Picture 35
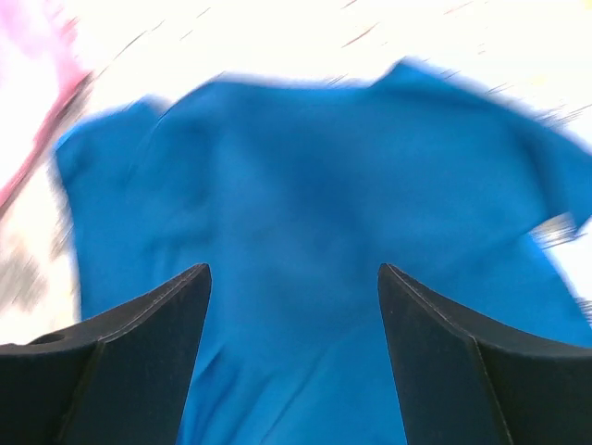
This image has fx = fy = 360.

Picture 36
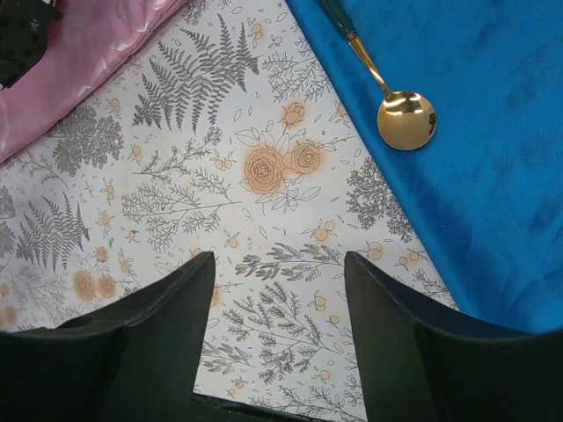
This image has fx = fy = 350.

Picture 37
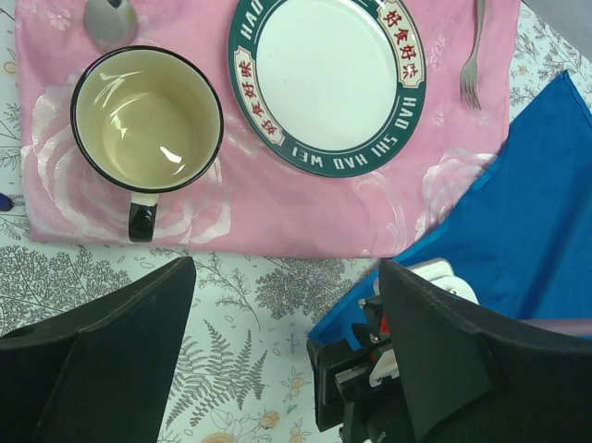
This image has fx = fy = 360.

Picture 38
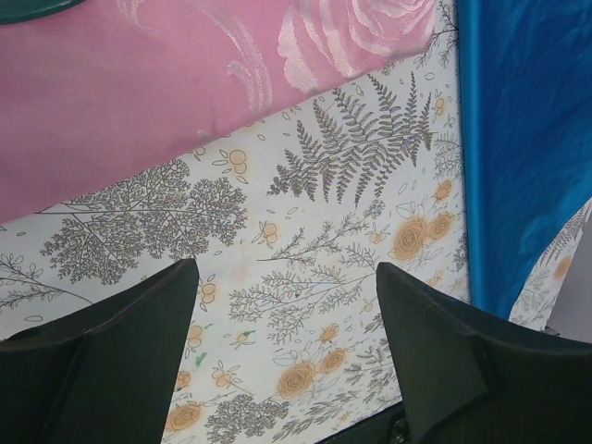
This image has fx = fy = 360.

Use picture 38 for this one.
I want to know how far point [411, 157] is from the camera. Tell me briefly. Somewhere near 30.8 cm.
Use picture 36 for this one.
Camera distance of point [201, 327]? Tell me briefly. Roughly 12.4 cm from the viewpoint.
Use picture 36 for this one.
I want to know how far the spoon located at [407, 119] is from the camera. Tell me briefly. Roughly 24.9 cm.
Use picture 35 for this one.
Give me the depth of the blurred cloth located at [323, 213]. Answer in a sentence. The blurred cloth located at [323, 213] sits about 23.4 cm away.
